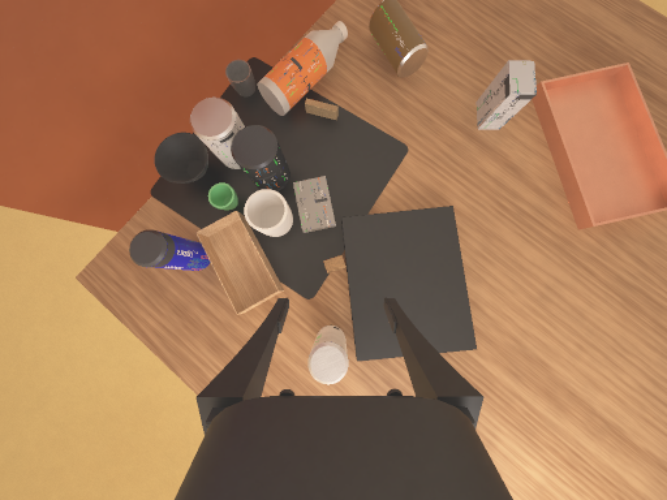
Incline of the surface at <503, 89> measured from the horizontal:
89°
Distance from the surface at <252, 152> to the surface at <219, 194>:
14 cm
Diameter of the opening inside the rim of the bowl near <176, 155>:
9 cm
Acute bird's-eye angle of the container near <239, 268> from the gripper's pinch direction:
60°
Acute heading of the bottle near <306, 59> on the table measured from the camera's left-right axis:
48°
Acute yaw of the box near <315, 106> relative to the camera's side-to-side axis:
16°
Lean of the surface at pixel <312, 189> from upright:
90°
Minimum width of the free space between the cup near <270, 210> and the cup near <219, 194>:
4 cm
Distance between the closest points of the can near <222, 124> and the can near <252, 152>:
1 cm
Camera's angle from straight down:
7°
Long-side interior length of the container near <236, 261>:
16 cm
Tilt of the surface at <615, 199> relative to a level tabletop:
0°
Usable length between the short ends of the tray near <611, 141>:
28 cm
